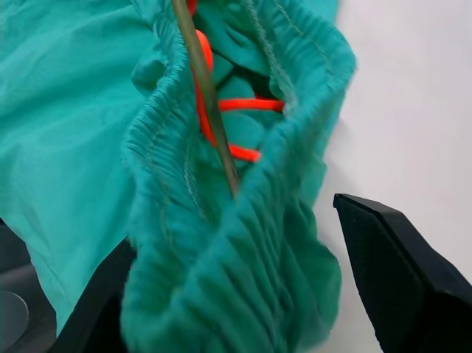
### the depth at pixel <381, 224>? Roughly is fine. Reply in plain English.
The depth of pixel <381, 224> is 3 in.

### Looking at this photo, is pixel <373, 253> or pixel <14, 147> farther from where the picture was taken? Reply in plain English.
Comparing how far pixel <373, 253> and pixel <14, 147> are from the camera, the farther is pixel <14, 147>.

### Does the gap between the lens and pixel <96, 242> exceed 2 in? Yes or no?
Yes

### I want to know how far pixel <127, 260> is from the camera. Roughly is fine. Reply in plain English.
The distance from the camera to pixel <127, 260> is 3 in.

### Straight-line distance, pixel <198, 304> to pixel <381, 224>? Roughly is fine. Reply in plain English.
Pixel <381, 224> lies at a distance from pixel <198, 304> of about 2 in.

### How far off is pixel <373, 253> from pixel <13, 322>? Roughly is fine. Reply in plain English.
The actual distance between pixel <13, 322> and pixel <373, 253> is close to 13 in.

